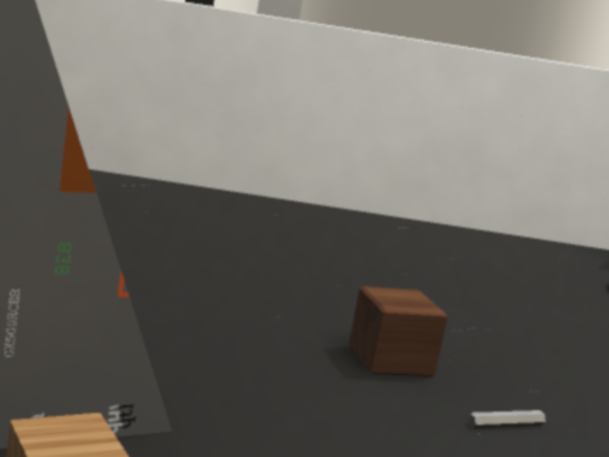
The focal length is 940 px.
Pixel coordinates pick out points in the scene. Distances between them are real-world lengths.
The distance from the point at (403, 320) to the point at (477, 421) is 2 inches.
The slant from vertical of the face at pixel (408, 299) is 90 deg.
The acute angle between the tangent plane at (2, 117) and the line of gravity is 0 deg.
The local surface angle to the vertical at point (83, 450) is 90 deg.
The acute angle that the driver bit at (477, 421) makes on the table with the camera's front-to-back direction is 64 deg.
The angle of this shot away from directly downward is 75 deg.
